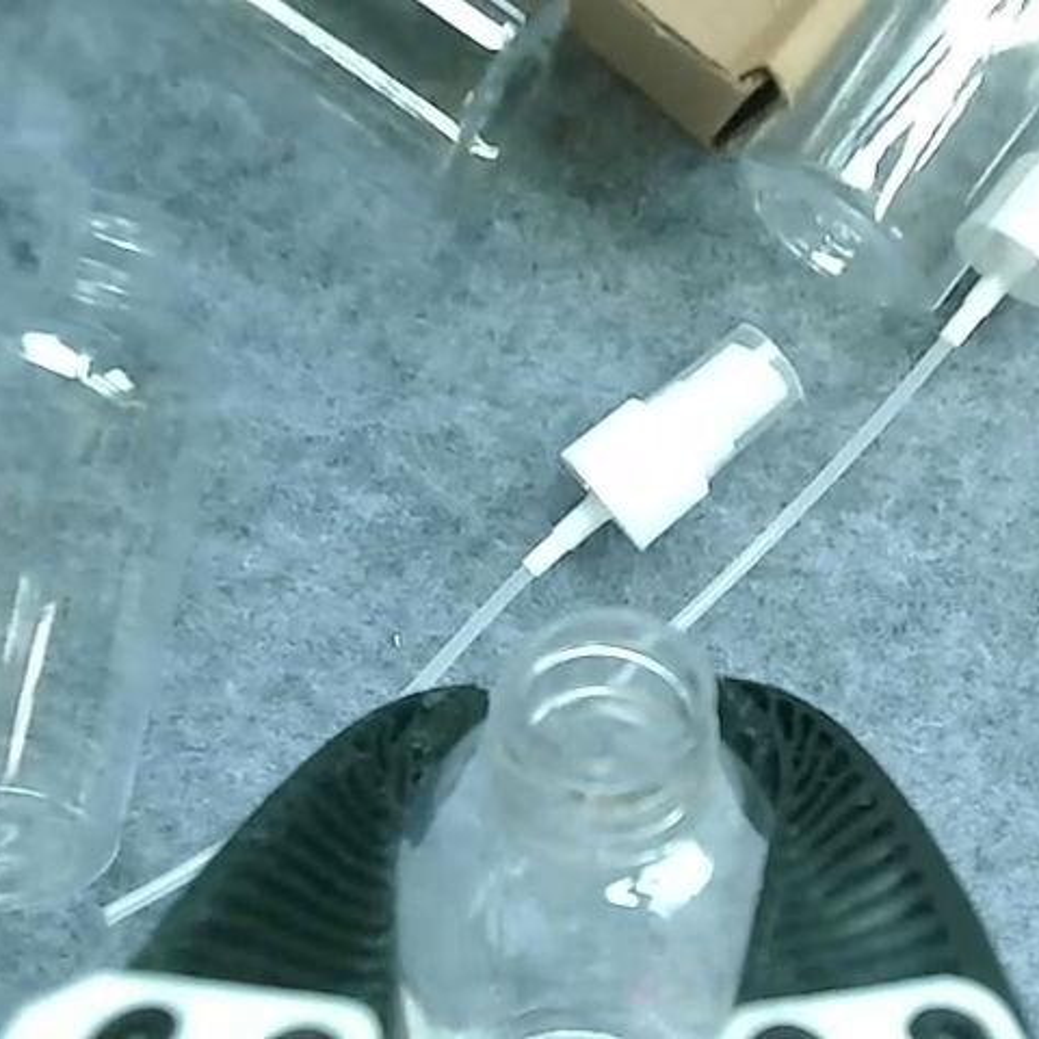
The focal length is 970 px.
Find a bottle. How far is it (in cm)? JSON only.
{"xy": [55, 466], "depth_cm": 17.5}
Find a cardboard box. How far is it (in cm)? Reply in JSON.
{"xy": [719, 63], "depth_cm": 13.7}
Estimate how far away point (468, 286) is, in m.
0.18
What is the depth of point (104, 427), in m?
0.17
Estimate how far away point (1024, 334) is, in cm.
18.9
